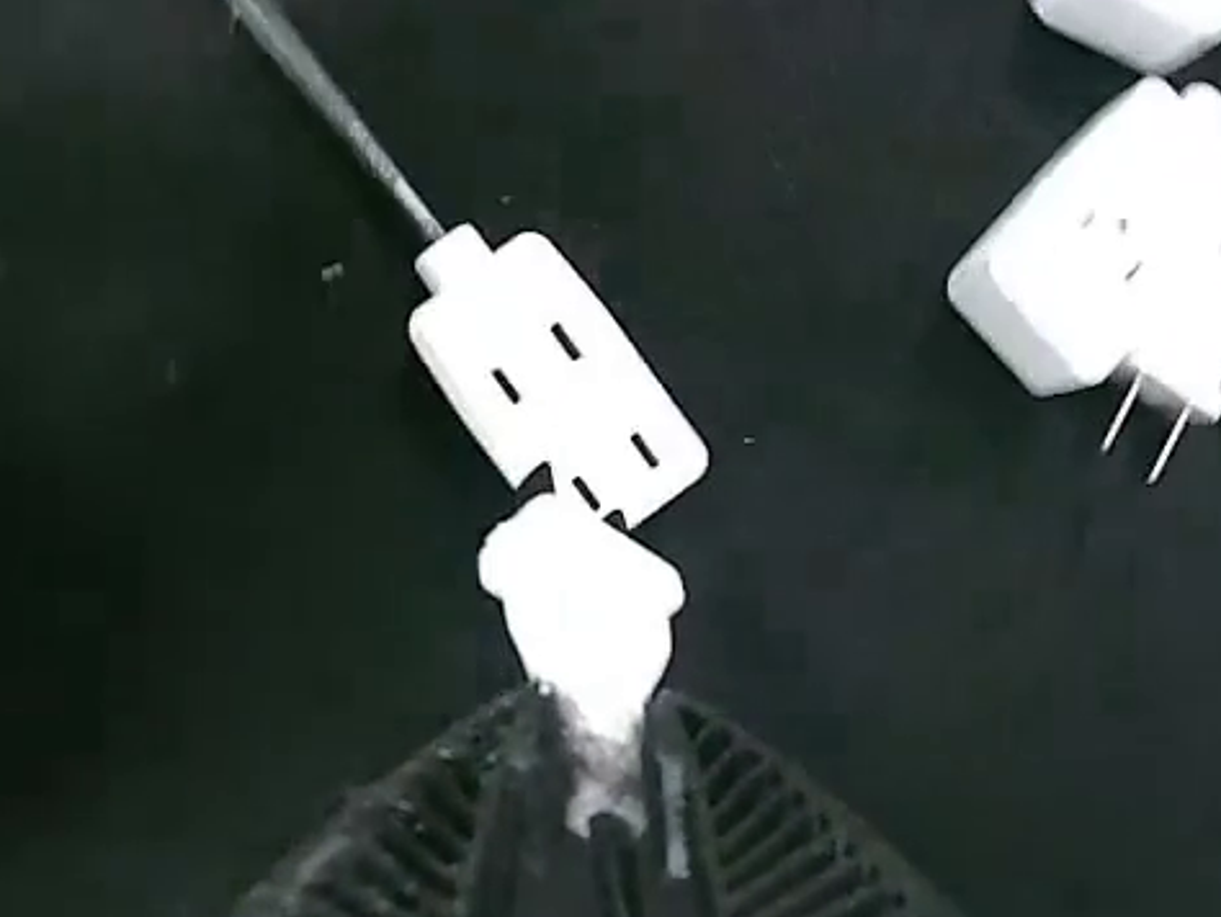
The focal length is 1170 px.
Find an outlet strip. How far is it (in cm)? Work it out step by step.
Position in the image: (560, 382)
Edge pixels: (443, 239), (646, 519)
Size in the image = √((646 - 443)² + (519 - 239)²) = 346 px
Real size ≈ 5.7 cm
Depth = focal length × real size / size in the image = 1170 × 5.7 / 346 = 19.3 cm
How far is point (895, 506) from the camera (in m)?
0.221
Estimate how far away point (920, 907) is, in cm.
9.5
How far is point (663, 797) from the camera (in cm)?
11.9
